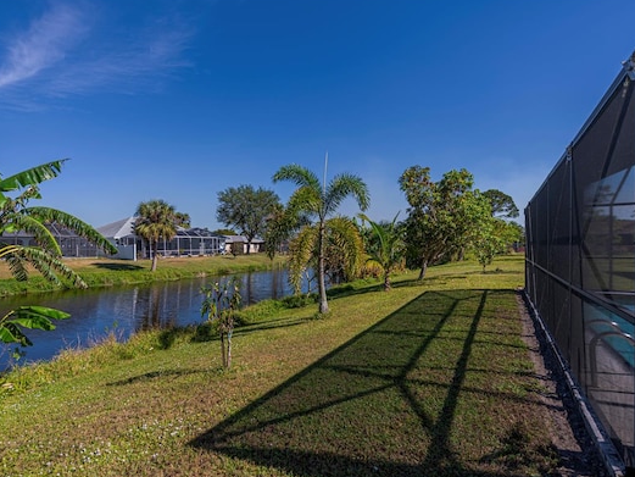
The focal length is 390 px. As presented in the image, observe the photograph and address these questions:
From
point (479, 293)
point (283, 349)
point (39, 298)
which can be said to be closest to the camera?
point (283, 349)

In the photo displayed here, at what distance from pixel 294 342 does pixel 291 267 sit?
138 inches

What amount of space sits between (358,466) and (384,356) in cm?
323

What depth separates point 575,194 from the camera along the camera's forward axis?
4.86m

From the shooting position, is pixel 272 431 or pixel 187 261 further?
pixel 187 261

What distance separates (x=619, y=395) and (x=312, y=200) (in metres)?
9.24

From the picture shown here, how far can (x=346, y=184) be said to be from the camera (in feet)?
40.4

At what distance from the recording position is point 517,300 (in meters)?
12.3

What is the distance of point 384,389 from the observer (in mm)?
5045

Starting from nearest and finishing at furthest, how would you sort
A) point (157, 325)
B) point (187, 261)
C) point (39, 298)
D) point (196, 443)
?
point (196, 443) < point (157, 325) < point (39, 298) < point (187, 261)

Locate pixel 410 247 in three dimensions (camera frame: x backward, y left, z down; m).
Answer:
(-20.11, -4.65, 0.46)

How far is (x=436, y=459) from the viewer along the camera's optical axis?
11.3 ft

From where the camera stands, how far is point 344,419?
167 inches

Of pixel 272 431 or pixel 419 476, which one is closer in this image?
pixel 419 476

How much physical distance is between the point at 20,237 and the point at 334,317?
34960mm

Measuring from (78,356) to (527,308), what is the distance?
475 inches

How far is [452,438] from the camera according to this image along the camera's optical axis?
3768 millimetres

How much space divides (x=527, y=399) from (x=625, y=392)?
154 centimetres

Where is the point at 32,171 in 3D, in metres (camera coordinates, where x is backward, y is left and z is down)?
(-6.68, 5.19, -1.22)

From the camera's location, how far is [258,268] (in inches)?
1728

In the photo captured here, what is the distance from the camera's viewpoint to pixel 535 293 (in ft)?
33.2

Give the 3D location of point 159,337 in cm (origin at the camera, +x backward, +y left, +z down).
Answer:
(-1181, 502, 312)
